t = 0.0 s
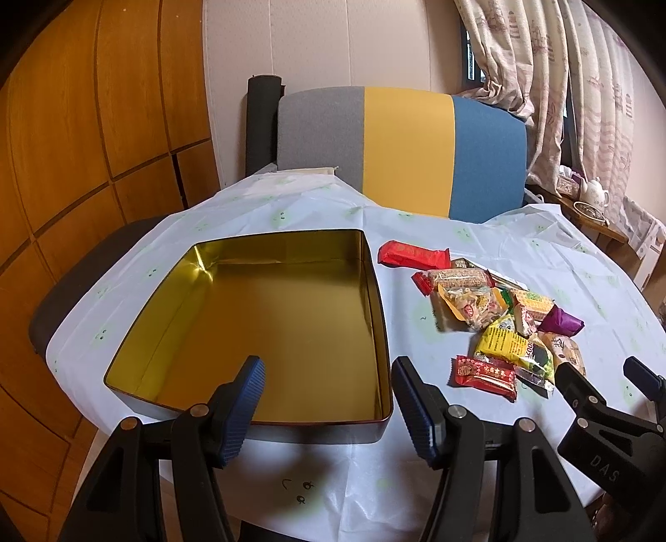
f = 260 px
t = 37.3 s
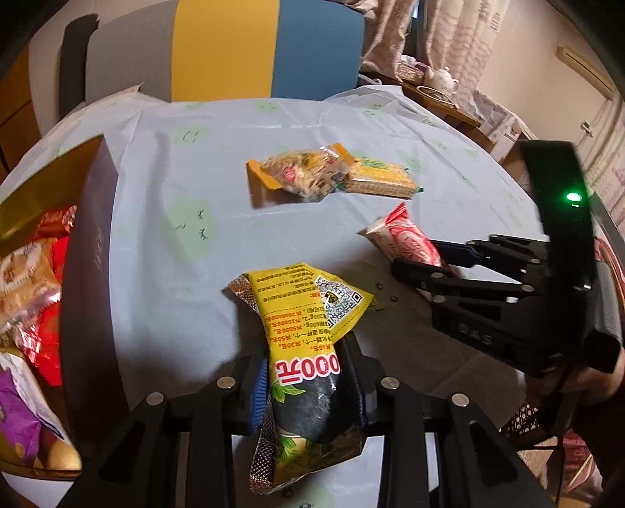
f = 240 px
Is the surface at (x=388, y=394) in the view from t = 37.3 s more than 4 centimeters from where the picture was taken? yes
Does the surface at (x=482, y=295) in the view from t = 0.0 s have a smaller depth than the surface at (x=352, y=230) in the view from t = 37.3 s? no
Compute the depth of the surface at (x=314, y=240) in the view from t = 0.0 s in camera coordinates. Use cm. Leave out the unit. 37.0
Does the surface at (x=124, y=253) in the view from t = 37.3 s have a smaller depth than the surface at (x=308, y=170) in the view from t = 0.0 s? yes
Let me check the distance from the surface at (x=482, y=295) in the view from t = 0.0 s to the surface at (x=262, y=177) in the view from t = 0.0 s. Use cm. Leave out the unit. 84.4
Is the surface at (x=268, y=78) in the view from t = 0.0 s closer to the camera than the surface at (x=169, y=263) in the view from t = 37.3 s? no
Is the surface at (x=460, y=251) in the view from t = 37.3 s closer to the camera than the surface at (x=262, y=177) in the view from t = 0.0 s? yes
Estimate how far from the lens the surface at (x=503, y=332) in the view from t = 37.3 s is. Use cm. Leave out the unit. 8.0
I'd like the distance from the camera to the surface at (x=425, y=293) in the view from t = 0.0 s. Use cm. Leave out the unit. 32.5
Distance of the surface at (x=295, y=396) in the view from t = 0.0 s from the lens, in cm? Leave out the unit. 22.7
